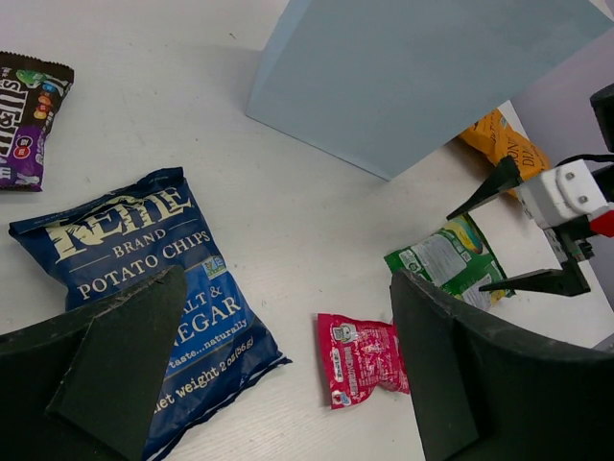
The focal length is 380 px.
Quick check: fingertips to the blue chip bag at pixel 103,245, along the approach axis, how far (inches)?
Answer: ~3.3 in
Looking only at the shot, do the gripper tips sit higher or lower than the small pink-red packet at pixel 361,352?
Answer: higher
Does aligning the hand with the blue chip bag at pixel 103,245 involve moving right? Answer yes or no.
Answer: no
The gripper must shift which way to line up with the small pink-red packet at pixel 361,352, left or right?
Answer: right
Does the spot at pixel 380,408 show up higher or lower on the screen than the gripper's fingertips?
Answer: lower
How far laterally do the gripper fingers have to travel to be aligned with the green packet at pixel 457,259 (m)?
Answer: right by 0.200 m
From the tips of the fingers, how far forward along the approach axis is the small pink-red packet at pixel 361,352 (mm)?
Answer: ~65 mm
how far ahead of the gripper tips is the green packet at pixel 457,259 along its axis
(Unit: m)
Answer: ~0.191 m
